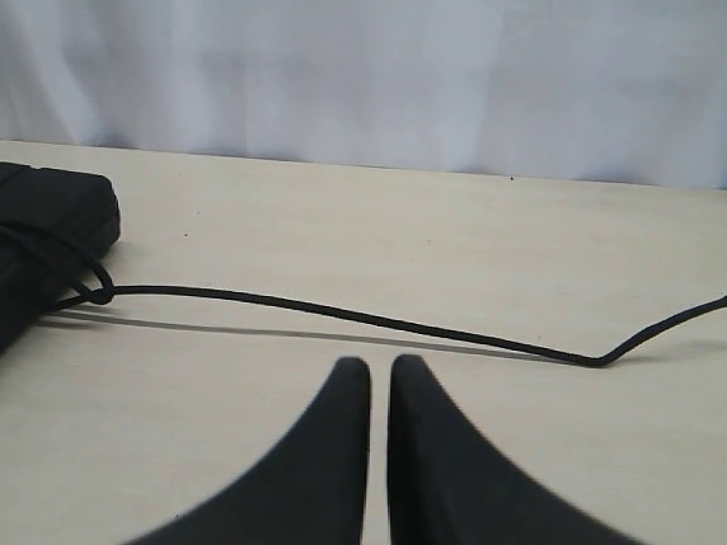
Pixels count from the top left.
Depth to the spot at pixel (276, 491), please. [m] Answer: Approximately 0.070 meters.
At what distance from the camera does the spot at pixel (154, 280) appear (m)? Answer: It's about 0.501 meters away.
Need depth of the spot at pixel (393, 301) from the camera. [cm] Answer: The camera is 49.2 centimeters from the spot at pixel (393, 301).
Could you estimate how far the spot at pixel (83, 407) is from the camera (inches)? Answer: The spot at pixel (83, 407) sits about 15.0 inches away.
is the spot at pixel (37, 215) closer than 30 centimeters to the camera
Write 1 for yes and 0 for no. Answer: 0
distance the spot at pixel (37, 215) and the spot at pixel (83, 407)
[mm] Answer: approx 147 millimeters
